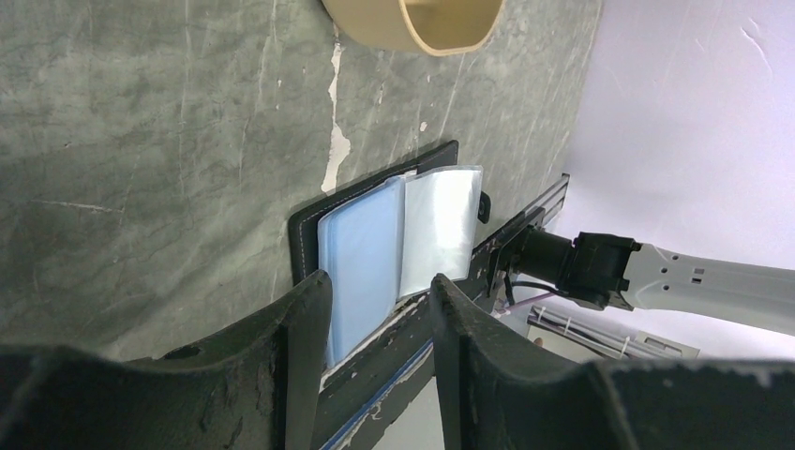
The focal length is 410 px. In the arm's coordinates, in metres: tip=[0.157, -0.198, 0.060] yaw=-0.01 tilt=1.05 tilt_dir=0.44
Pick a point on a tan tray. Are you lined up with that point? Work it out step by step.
Tan tray: at (434, 27)
Spot straight below the gripper: (273, 232)
Offset right in the image ≈ 0.094 m
Offset up in the image ≈ 0.078 m
Image right, in the arm's axes = (cos(yaw), sin(yaw)) = (cos(-0.01), sin(-0.01)) = (1.000, -0.010)
Image up, in the arm's axes = (-sin(yaw), cos(yaw)) = (0.010, 1.000)
Move = offset right × image right + offset up × image up = 0.094 × (1.000, -0.010) + 0.078 × (0.010, 1.000) = (0.095, 0.077) m
Target = tip + move = (0.157, -0.198) + (0.095, 0.077) = (0.252, -0.121) m
Distance to move = √(0.095² + 0.077²) = 0.122 m
Lined up (within 0.02 m)? 0.122 ≥ 0.02, so no
